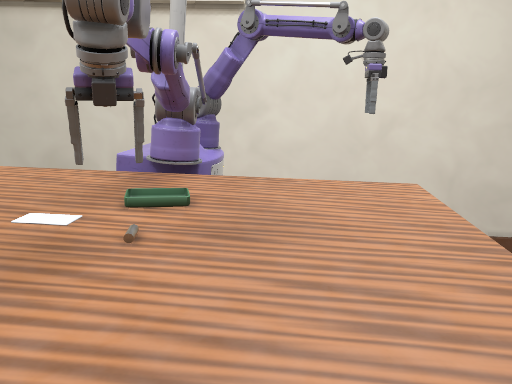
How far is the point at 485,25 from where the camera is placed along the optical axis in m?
3.042

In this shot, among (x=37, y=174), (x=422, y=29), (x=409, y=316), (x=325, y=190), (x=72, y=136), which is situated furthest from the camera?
(x=422, y=29)

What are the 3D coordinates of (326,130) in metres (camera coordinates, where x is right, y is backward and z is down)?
(0.509, -3.278, -0.444)

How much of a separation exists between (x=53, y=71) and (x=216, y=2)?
4.328 ft

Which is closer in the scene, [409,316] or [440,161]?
[409,316]

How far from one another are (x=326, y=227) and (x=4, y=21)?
345.2cm

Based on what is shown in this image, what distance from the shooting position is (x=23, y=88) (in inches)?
134.37

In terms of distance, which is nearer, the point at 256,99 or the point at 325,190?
the point at 325,190

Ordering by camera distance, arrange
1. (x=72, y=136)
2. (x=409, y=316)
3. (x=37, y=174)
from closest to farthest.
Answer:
(x=409, y=316)
(x=72, y=136)
(x=37, y=174)

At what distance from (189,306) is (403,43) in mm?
3054

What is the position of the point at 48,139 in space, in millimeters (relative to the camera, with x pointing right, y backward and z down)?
(-1590, -3478, -402)

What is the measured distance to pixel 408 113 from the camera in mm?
3203

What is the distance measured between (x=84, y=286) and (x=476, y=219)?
3318 mm

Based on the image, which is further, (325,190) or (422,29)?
(422,29)

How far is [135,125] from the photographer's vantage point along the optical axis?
70.4 centimetres

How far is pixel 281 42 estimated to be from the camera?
3180 mm

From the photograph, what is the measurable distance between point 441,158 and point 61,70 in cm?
284.6

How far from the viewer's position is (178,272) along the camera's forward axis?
1.921 feet

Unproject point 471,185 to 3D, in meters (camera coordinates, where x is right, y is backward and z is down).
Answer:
(1.551, -3.267, -0.047)

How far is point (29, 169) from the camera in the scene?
1300 mm

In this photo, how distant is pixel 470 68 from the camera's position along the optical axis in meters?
3.106

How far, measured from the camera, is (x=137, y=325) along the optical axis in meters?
0.450

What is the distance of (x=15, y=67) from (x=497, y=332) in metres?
3.724
